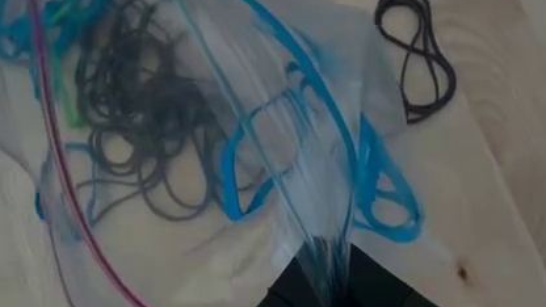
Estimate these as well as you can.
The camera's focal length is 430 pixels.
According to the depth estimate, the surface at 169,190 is 26.4 cm from the camera.
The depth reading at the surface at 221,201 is 25.4 cm.
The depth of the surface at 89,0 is 29.3 cm.
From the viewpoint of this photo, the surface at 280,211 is 24.4 cm away.
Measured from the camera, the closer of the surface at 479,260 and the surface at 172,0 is the surface at 479,260.
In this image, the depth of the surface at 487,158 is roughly 21.4 cm.
